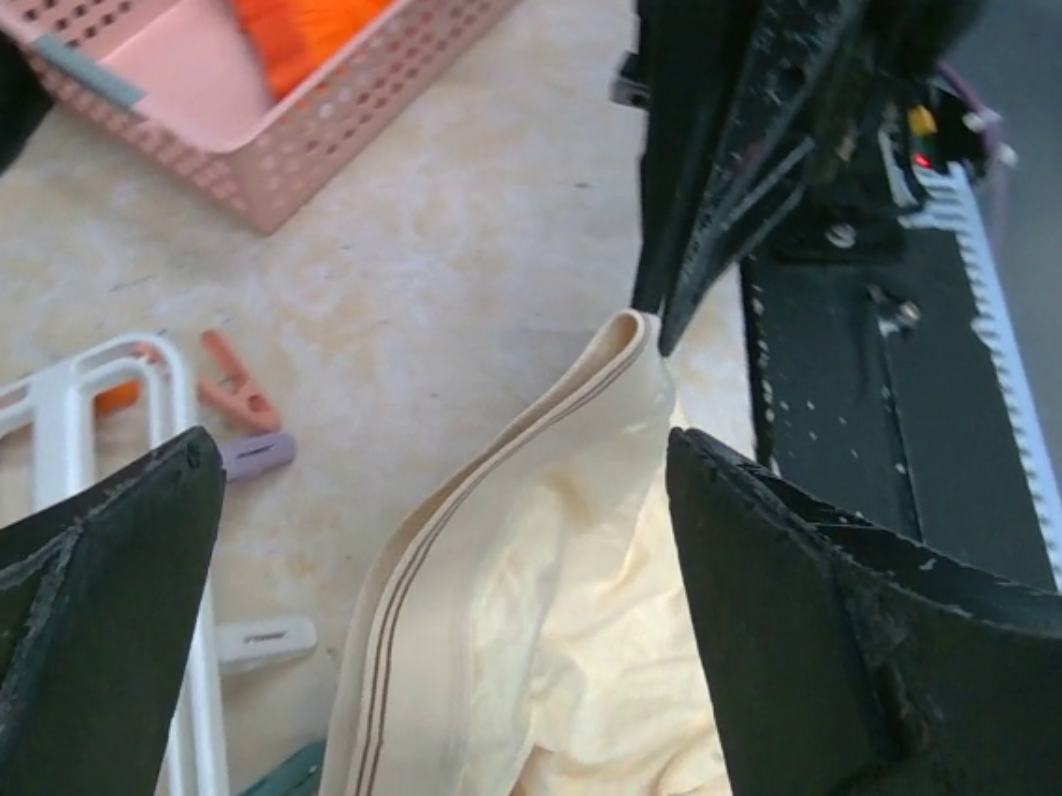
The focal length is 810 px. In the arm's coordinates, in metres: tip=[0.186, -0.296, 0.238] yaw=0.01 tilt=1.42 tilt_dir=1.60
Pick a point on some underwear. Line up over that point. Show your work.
Underwear: at (519, 665)
Where the gripper would land: (486, 625)
Error right in the picture ≈ 0.011 m
Error up in the picture ≈ -0.010 m
Picture right, in the arm's axes = (cos(yaw), sin(yaw)) = (cos(0.01), sin(0.01)) = (1.000, 0.010)
Picture up, in the arm's axes = (-sin(yaw), cos(yaw)) = (-0.010, 1.000)
Move = error right · picture right + error up · picture up = 0.011 · (1.000, 0.010) + (-0.010) · (-0.010, 1.000) = (0.011, -0.010) m
Goal = tip + move = (0.186, -0.296) + (0.011, -0.010) = (0.197, -0.306) m
Length of the move = √(0.011² + (-0.010)²) = 0.015 m
Lined up before moving (within 0.02 m)? 0.015 < 0.02, so yes
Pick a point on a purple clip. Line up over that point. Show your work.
Purple clip: at (255, 454)
Where the gripper would land: (486, 625)
Error right in the picture ≈ -0.107 m
Error up in the picture ≈ 0.091 m
Picture right, in the arm's axes = (cos(yaw), sin(yaw)) = (cos(0.01), sin(0.01)) = (1.000, 0.010)
Picture up, in the arm's axes = (-sin(yaw), cos(yaw)) = (-0.010, 1.000)
Move = error right · picture right + error up · picture up = -0.107 · (1.000, 0.010) + 0.091 · (-0.010, 1.000) = (-0.108, 0.090) m
Goal = tip + move = (0.186, -0.296) + (-0.108, 0.090) = (0.078, -0.206) m
Length of the move = √((-0.108)² + 0.090²) = 0.141 m
Lined up before moving (within 0.02 m)? 0.141 ≥ 0.02, so no
